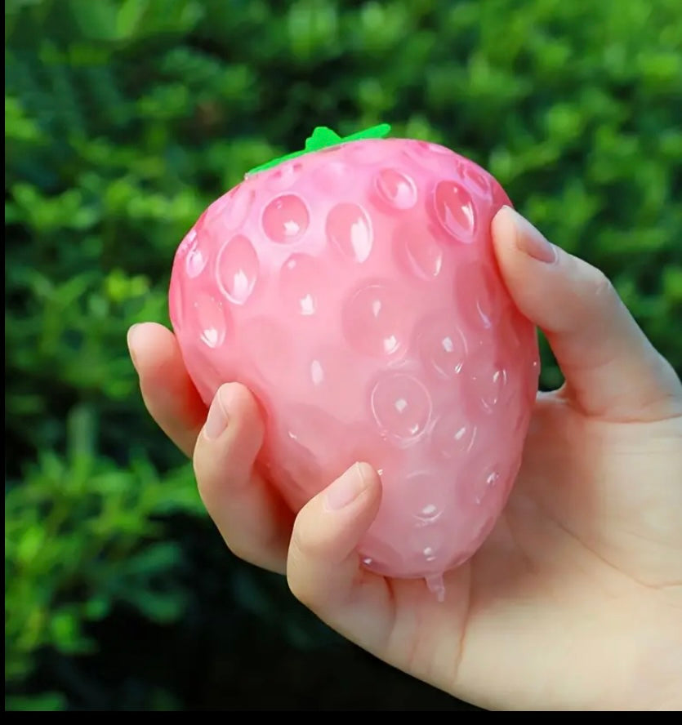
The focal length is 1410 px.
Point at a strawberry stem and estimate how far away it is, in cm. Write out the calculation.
Location: (327, 141)
Endpoints: (247, 174), (389, 125)
Size in the image = sqrt((389 - 247)**2 + (174 - 125)**2) = 150 px
Actual size ~ 3.0 cm
Distance from the camera = focal length * actual size / size in the image = 1410 * 3.0 / 150 = 28.2 cm
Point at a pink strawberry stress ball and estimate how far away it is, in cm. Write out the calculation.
Location: (369, 334)
Endpoints: (284, 157), (470, 553)
Size in the image = sqrt((470 - 284)**2 + (553 - 157)**2) = 438 px
Actual size ~ 8.1 cm
Distance from the camera = focal length * actual size / size in the image = 1410 * 8.1 / 438 = 26.1 cm
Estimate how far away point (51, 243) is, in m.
0.379
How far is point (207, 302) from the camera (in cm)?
26.5
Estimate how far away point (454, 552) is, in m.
0.272
